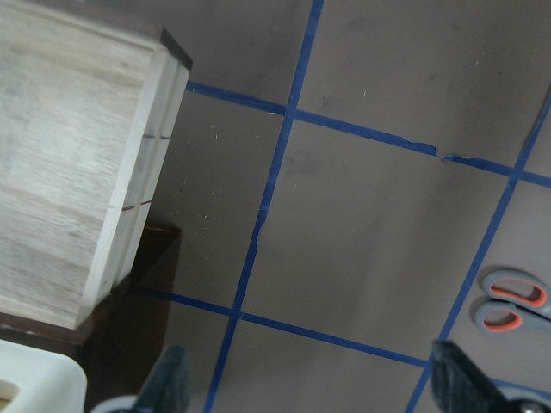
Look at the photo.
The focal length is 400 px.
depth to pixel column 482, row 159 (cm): 40.1
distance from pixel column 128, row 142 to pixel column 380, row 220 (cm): 27.0
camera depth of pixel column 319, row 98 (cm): 39.3
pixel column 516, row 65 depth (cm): 37.5
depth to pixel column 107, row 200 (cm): 31.1
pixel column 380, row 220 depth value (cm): 42.3
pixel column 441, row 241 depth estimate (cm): 42.6
